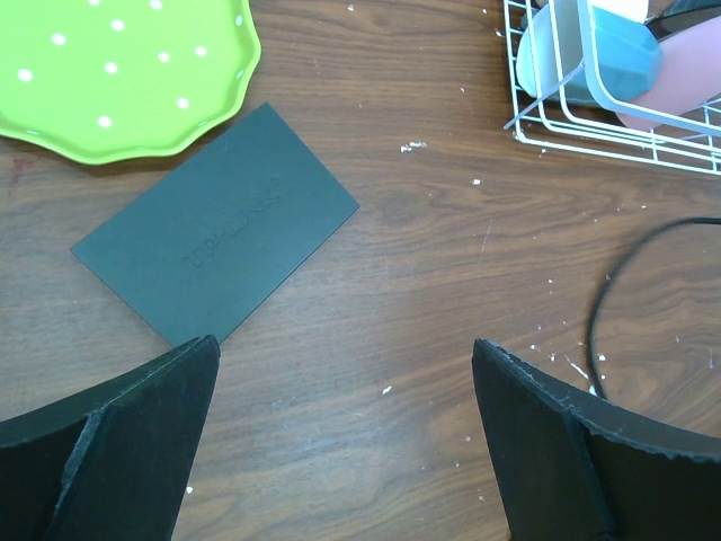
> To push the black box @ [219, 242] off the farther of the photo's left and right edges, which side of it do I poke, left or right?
left
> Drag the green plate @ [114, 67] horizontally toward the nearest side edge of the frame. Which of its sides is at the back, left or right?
right
